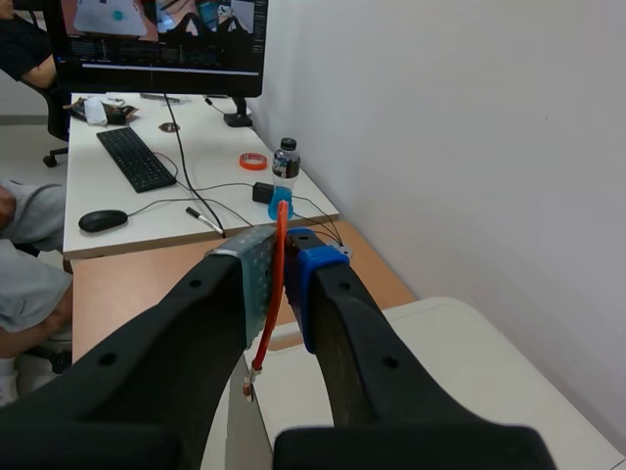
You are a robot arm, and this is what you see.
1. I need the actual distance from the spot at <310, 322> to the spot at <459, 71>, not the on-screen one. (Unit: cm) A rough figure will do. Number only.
73
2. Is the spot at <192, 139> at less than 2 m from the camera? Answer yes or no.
yes
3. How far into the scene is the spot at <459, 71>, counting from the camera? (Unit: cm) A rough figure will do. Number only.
70
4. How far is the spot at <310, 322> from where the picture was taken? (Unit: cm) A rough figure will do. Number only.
10
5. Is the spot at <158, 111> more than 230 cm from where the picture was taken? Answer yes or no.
no
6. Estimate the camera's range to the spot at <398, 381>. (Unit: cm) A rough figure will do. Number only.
6
